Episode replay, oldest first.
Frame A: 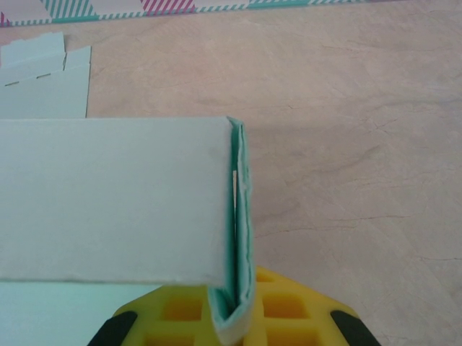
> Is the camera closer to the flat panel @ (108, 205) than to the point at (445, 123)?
Yes
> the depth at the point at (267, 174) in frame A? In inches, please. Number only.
10.3
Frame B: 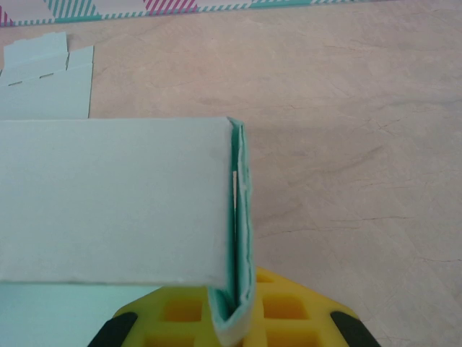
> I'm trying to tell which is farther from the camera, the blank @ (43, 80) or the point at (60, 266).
blank @ (43, 80)
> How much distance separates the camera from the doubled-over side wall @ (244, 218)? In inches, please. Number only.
2.9
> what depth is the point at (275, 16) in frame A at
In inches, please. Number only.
15.5
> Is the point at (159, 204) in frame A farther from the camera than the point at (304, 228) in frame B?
No
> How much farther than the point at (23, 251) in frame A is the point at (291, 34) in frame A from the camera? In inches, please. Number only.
11.9
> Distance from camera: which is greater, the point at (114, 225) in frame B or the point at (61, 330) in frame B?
point at (61, 330) in frame B
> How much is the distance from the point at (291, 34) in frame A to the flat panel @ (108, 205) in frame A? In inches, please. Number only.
14.6
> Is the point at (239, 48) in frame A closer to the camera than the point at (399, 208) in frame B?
No
